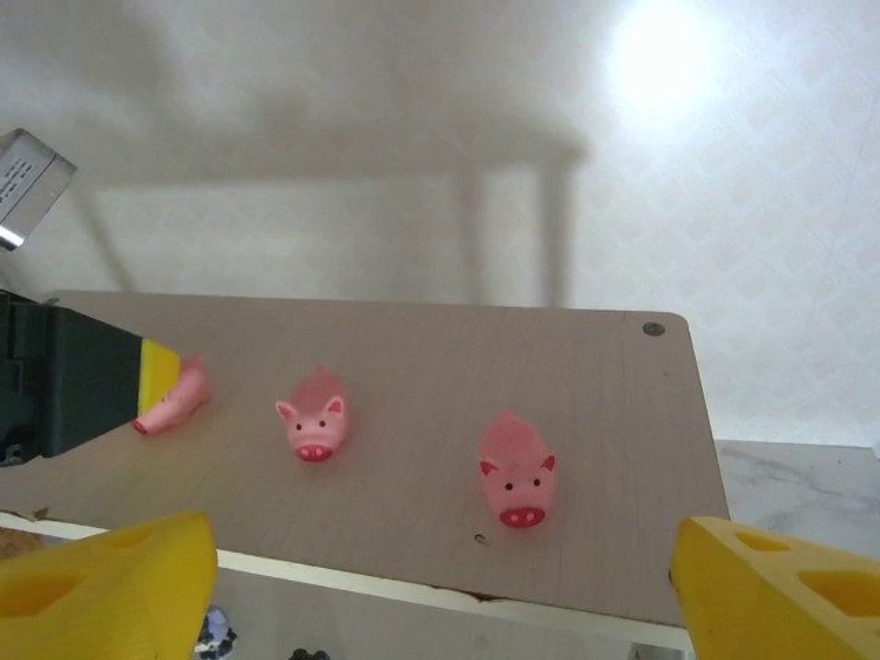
**Question:** Assess: is the pink pig toy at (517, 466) narrow enough for a finger spread of 60 millimeters? Write 1 for yes and 0 for no.
**Answer:** 1

**Question:** Someone wants to drag the pink pig toy to the figurine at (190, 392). Do they drag it right or left in the picture?
**Answer:** Left

